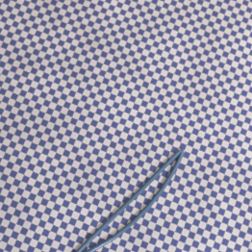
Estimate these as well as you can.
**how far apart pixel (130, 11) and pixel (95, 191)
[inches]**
Around 9.6 inches, point to point.

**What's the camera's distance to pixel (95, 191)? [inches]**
16.2 inches from the camera.

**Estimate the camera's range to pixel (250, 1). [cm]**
Roughly 49.8 centimeters from the viewpoint.

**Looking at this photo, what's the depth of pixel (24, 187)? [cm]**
40.6 centimeters or so.

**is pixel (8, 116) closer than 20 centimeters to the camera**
no

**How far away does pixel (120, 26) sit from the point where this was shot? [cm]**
It's 47.1 centimeters away.

